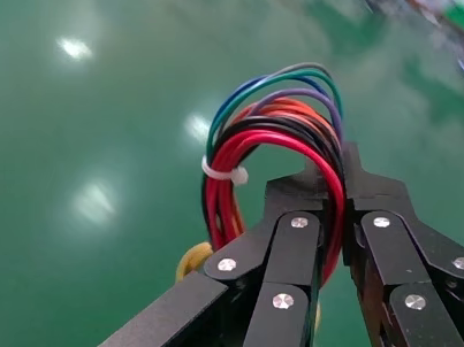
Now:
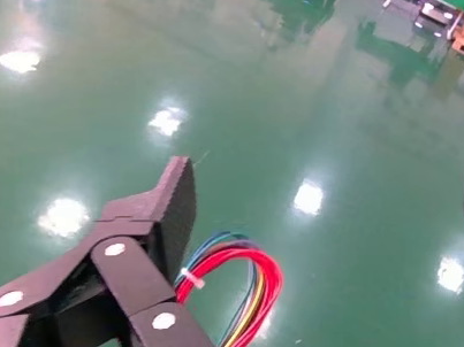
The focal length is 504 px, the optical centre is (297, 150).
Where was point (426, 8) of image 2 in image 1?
out of view
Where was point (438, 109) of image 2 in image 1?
out of view
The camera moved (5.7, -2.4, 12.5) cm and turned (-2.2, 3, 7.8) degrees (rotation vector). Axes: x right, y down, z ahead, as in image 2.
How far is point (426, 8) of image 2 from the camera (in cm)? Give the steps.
Same point in image 1: out of view, so can't triangulate
Depth ≈ 376.0 cm
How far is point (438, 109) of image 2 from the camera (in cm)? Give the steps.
Same point in image 1: out of view, so can't triangulate
Depth ≈ 248.1 cm
